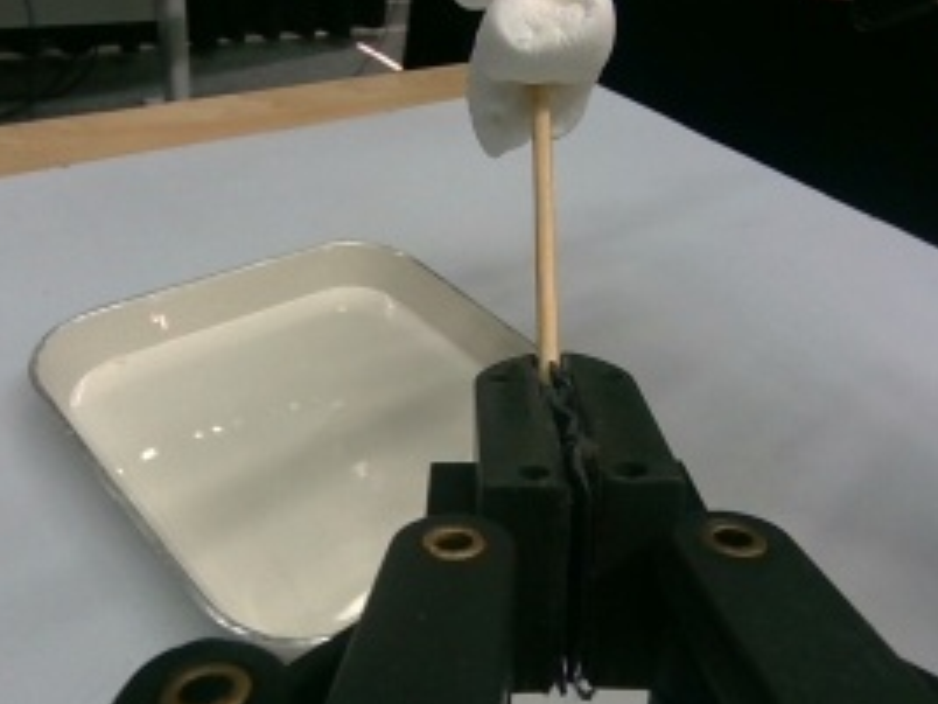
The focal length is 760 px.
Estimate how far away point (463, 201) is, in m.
0.404
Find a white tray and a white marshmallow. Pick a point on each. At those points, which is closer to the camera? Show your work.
White tray: pixel (257, 390), depth ≈ 26.5 cm
White marshmallow: pixel (544, 36), depth ≈ 15.5 cm
Depths: 15.5 < 26.5
Closer: white marshmallow
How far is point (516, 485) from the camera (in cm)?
8.1
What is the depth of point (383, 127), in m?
0.458
